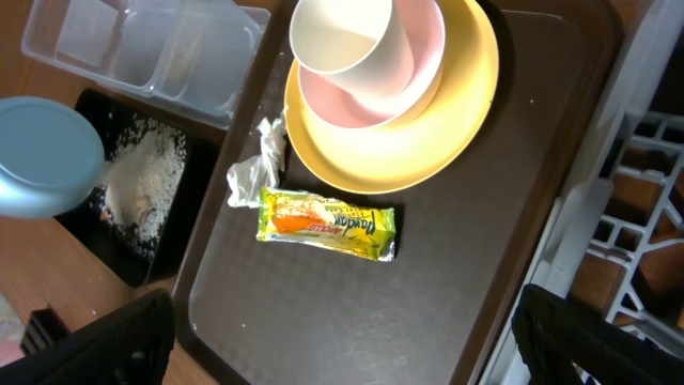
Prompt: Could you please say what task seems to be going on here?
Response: It looks like a tray of used dishes and litter is being cleared.

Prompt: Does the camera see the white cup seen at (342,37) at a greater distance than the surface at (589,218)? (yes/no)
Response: yes

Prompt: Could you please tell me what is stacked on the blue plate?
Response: The plate is yellow; a pink bowl and white cup.

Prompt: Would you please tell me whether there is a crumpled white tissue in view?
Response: Yes, there is a crumpled white tissue in view.

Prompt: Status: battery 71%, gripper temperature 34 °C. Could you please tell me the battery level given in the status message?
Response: The battery level is 71%.

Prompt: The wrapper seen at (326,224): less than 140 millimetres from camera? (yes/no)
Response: no

